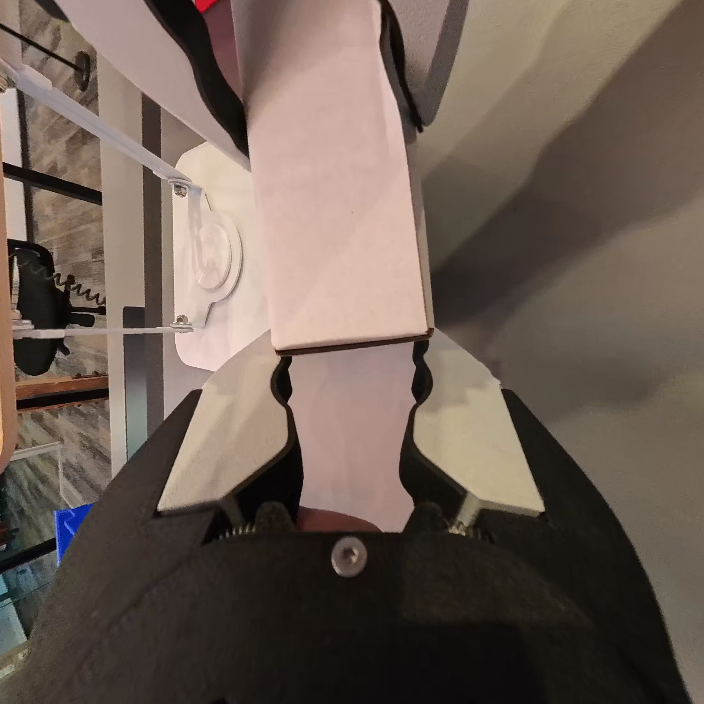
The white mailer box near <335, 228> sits 3.3 inches from the camera.
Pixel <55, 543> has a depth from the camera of 48.5 inches.
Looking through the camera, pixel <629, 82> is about 5.1 inches away.
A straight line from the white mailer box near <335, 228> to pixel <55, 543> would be 74.0 inches long.
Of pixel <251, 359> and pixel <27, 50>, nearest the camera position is pixel <251, 359>.
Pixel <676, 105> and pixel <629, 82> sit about 0.8 inches from each other.
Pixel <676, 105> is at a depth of 4.8 inches.
